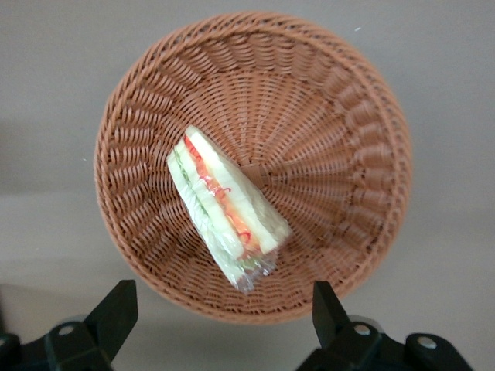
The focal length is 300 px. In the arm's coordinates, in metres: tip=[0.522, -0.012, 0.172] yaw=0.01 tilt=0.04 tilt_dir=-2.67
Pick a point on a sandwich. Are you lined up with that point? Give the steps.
Sandwich: at (225, 207)
Spot straight below the gripper: (235, 248)
Gap right in the image ≈ -0.010 m
Gap up in the image ≈ 0.025 m
Image right, in the arm's axes = (cos(yaw), sin(yaw)) = (cos(0.01), sin(0.01)) = (1.000, 0.010)
Image up, in the arm's axes = (-sin(yaw), cos(yaw)) = (-0.010, 1.000)
Move = gap right × image right + gap up × image up = -0.010 × (1.000, 0.010) + 0.025 × (-0.010, 1.000) = (-0.010, 0.025) m
Target = tip + move = (0.522, -0.012) + (-0.010, 0.025) = (0.512, 0.013) m
Length of the move = √((-0.010)² + 0.025²) = 0.027 m
Lined up (within 0.02 m)? 0.027 ≥ 0.02, so no
